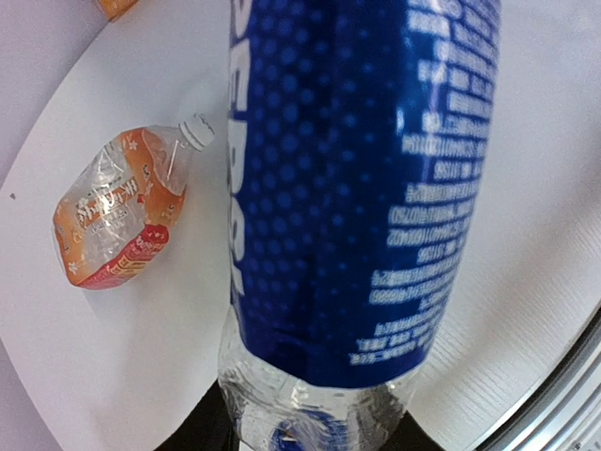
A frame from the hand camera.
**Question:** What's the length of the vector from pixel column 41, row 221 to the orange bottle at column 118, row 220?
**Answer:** 22.5 centimetres

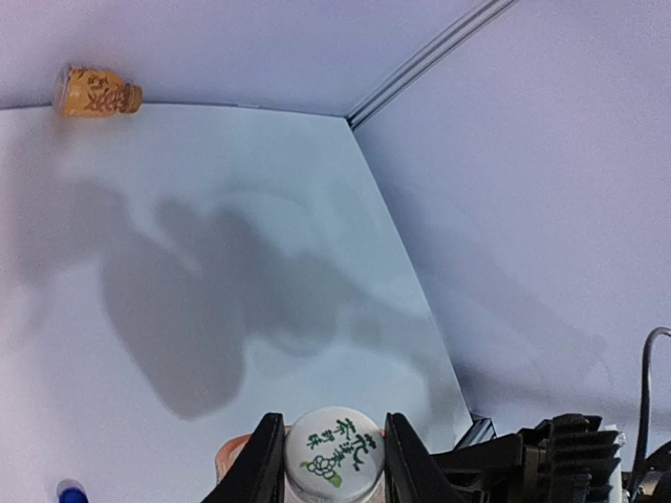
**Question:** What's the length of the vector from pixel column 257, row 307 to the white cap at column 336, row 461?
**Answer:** 37.3 centimetres

